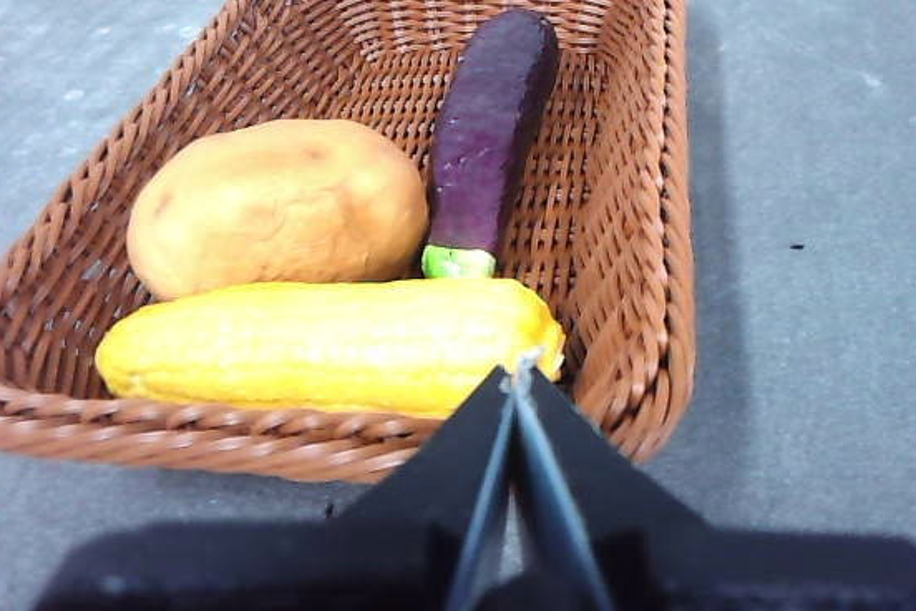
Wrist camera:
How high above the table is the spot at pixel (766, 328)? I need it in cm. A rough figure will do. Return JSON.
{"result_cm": 0}

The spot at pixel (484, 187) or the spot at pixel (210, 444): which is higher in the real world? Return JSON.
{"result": "spot at pixel (210, 444)"}

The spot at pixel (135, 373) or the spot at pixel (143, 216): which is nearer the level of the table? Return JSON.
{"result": "spot at pixel (135, 373)"}

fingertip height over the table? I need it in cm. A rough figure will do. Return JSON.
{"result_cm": 9}

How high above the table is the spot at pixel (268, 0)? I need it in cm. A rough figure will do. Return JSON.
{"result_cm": 6}

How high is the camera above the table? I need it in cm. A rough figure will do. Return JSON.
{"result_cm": 21}

